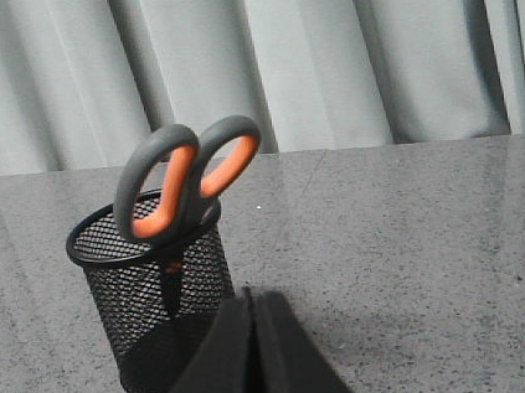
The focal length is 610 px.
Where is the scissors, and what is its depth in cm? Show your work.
Pixel: (190, 192)
Opposite edges: (126, 238), (223, 117)
Apparent size = sqrt((223 - 126)^2 + (238 - 117)^2) = 155 px
Actual size: about 7.4 cm
Depth = focal length * actual size / apparent size = 610 * 7.4 / 155 = 29.1 cm
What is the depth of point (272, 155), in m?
0.68
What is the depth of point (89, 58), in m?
0.71
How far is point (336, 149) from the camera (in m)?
0.66
